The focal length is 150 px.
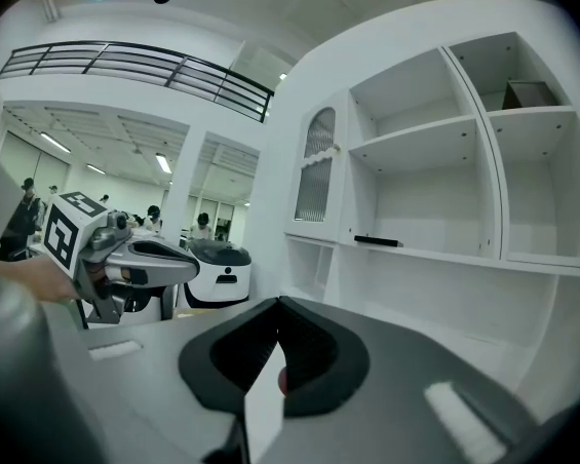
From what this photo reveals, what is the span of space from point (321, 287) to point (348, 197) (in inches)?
19.73

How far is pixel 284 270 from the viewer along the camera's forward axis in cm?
71.3

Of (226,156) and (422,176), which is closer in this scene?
(422,176)

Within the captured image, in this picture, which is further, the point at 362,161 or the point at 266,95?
the point at 266,95

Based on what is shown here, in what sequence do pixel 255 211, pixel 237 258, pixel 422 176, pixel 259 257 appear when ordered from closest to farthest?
pixel 422 176
pixel 237 258
pixel 259 257
pixel 255 211

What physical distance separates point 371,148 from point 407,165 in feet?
0.579

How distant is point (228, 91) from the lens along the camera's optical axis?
1754 mm

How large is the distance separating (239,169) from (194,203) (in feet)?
7.623

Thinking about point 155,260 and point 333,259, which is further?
point 333,259

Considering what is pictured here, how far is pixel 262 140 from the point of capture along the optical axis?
1925 millimetres

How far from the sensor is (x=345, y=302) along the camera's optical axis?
0.535m

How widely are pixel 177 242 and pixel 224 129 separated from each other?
5.035ft

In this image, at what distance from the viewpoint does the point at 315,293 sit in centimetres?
72.0

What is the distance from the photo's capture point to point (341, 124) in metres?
0.503

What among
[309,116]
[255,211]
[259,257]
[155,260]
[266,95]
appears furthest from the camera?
[266,95]

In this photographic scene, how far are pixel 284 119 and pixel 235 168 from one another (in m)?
1.862

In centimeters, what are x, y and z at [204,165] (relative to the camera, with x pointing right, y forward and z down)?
(-186.1, 295.8, -144.5)

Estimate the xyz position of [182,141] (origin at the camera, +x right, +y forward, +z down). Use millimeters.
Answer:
(-1932, 2176, -1627)

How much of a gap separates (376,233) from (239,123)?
210.6cm

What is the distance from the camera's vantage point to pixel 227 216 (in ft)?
14.513

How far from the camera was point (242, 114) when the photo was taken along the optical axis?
5.726 feet

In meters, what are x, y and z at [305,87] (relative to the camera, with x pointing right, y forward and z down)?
(0.182, 1.253, -1.496)

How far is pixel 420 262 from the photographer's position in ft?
1.531
